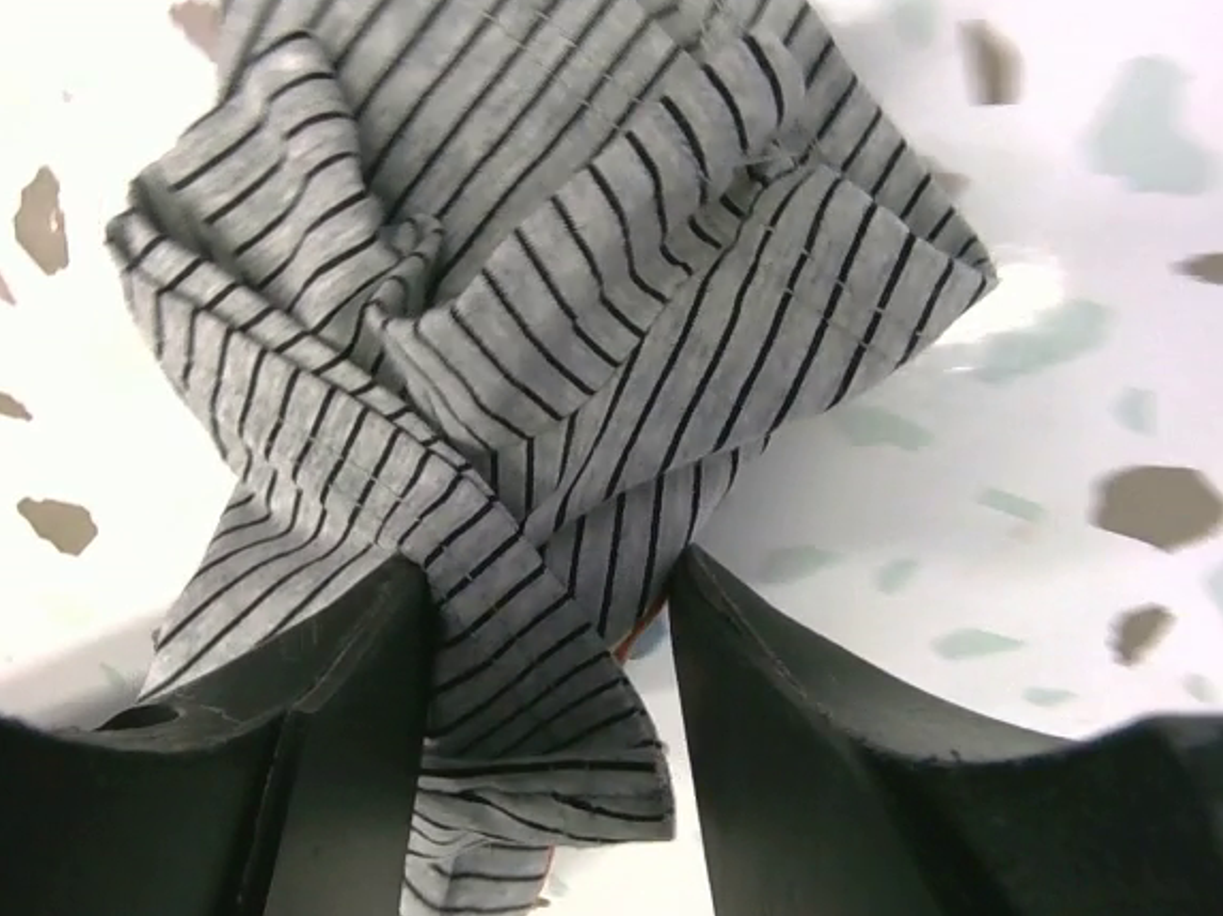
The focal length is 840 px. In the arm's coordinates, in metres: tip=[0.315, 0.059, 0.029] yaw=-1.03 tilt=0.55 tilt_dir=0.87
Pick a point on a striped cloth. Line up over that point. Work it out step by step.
Striped cloth: at (534, 216)
Spot straight below the gripper: (551, 560)
Gap right in the image ~ -0.001 m
Gap up in the image ~ 0.060 m
Image right, in the arm's axes = (cos(yaw), sin(yaw)) = (cos(-1.03), sin(-1.03)) = (0.515, -0.857)
Image up, in the arm's axes = (-sin(yaw), cos(yaw)) = (0.857, 0.515)
Move = gap right * image right + gap up * image up = -0.001 * (0.515, -0.857) + 0.060 * (0.857, 0.515) = (0.051, 0.032) m
Target = tip + move = (0.315, 0.059) + (0.051, 0.032) = (0.366, 0.091) m
Length of the move = sqrt(0.051**2 + 0.032**2) = 0.060 m
Lined up before moving (within 0.02 m)? 0.060 >= 0.02, so no
